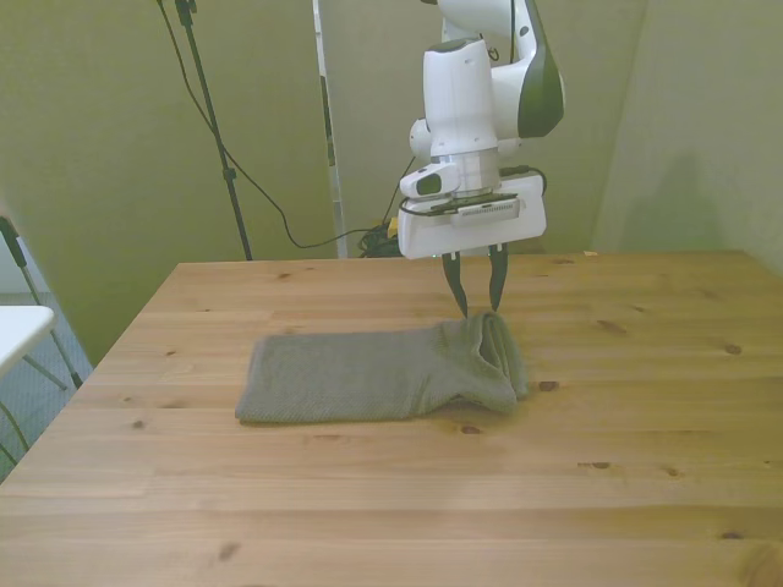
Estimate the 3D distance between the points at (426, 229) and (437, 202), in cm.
3.8
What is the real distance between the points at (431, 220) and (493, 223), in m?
0.08
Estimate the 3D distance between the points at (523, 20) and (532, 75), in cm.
11.5
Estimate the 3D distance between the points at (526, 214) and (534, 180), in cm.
4.7
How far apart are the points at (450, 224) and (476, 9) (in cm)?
34.7
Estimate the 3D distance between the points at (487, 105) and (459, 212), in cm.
13.2
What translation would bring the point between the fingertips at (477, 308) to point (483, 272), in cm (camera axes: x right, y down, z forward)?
0.7, -5.2, -1.0
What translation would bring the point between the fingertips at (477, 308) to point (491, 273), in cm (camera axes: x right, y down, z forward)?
1.4, -4.9, -2.4
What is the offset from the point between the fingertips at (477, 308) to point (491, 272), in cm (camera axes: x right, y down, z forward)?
1.4, -5.1, -2.4
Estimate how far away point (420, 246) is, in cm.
62.6
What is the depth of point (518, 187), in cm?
62.5
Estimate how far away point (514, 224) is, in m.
0.64
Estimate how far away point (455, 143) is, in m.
0.58
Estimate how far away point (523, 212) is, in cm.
63.6
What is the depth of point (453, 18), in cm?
75.0
